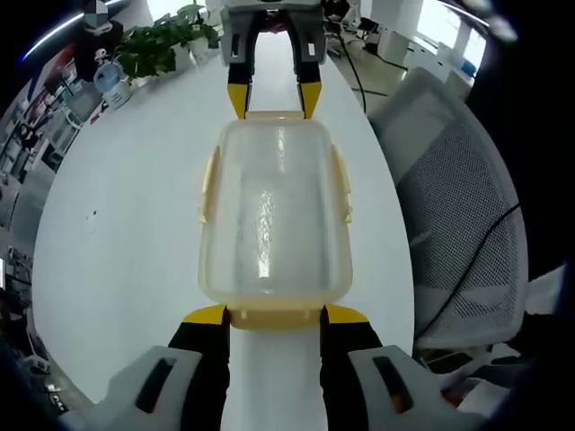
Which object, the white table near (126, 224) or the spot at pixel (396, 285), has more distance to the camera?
The white table near (126, 224), by depth.
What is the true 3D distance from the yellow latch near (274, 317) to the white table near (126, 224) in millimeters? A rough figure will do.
About 311 millimetres.
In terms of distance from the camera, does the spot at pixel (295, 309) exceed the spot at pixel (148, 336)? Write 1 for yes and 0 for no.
0
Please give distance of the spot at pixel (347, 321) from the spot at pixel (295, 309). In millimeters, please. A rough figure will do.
It's about 35 millimetres.
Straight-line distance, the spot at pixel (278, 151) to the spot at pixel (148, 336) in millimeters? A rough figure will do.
Just about 305 millimetres.
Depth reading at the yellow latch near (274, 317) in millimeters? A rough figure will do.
Roughly 107 millimetres from the viewpoint.
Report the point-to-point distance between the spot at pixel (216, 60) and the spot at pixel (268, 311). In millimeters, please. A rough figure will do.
Roughly 778 millimetres.
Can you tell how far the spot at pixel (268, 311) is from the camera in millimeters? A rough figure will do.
Depth: 107 millimetres.
